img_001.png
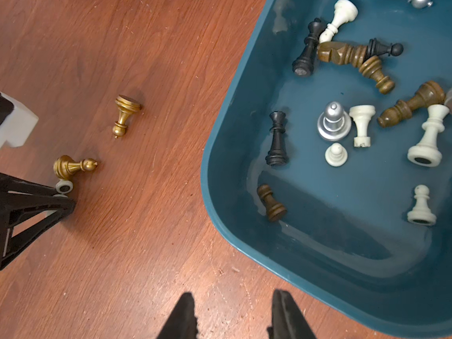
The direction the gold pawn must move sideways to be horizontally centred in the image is right.
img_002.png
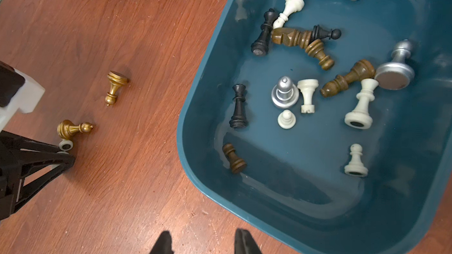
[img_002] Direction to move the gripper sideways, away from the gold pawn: right.
